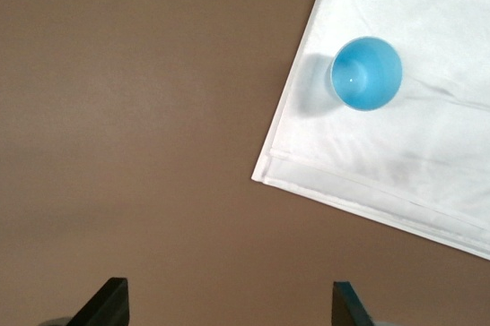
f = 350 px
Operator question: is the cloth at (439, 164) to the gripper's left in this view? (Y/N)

N.

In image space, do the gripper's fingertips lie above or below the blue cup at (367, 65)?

Below.

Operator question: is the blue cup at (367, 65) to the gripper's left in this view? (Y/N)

N.

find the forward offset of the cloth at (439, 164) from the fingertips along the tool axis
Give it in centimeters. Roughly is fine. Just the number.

30

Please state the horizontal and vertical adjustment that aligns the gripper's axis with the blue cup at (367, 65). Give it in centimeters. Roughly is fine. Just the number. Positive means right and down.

15, -16

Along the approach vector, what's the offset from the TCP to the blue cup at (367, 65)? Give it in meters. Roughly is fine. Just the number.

0.28

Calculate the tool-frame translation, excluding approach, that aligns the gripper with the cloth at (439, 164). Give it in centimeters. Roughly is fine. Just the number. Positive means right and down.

26, -4

